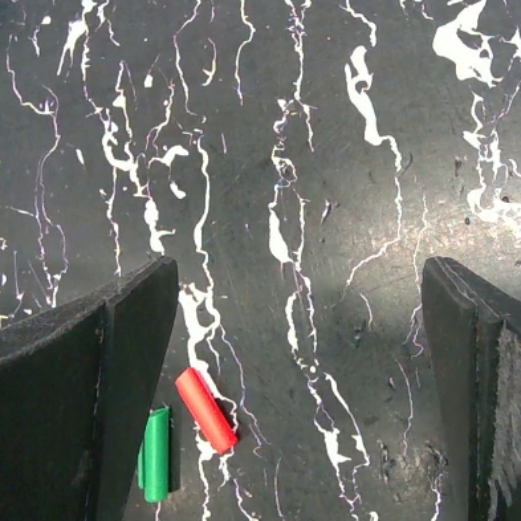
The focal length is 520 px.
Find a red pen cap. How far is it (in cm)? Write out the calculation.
Position in the image: (195, 394)
Edges: (183, 373), (228, 449)
Apparent size = sqrt((228 - 183)^2 + (449 - 373)^2) = 88 px
True size: about 4.2 cm
Depth = focal length * true size / apparent size = 520 * 4.2 / 88 = 24.8 cm
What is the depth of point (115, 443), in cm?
10.2
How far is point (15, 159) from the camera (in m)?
0.313
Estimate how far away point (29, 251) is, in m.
0.301
